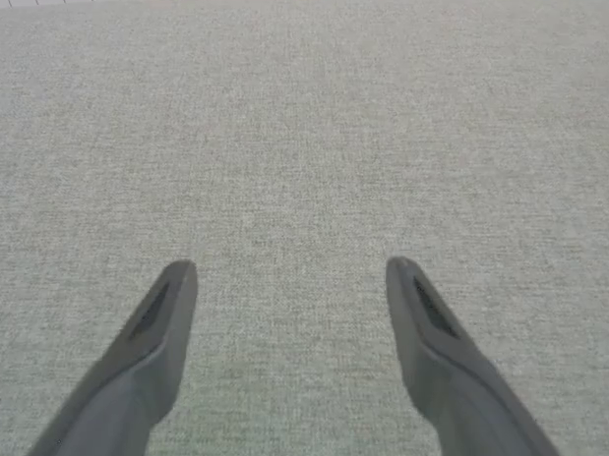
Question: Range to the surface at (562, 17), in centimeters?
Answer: 31.7 cm.

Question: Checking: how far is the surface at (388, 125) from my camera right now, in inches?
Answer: 8.9 in.

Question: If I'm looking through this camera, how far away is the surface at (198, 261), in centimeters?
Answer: 17.5 cm.

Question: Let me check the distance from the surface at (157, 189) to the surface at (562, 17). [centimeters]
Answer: 28.1 cm.

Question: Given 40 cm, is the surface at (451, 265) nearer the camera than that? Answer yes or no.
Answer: Yes.

